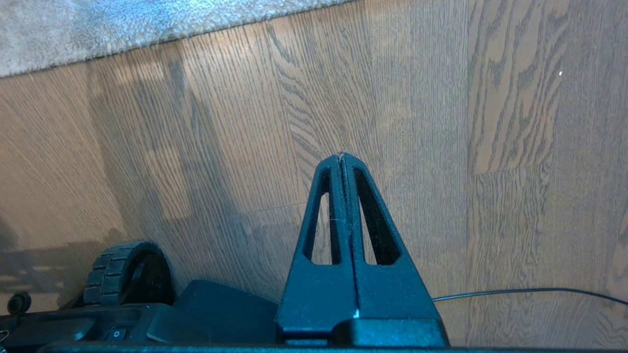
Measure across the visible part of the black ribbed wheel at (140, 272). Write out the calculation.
True size ~ 12.1 cm
Edges: (89, 273), (169, 272)
Size in the image = sqrt((169 - 89)**2 + (273 - 272)**2) = 80 px
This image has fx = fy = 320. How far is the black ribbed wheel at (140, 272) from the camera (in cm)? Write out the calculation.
Depth = focal length * true size / size in the image = 320 * 12.1 / 80 = 48.4 cm
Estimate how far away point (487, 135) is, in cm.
45.3
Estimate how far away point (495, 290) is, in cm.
57.5
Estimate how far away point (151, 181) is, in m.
0.502
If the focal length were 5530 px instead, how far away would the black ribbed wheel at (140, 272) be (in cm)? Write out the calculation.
Depth = focal length * true size / size in the image = 5530 * 12.1 / 80 = 836.4 cm
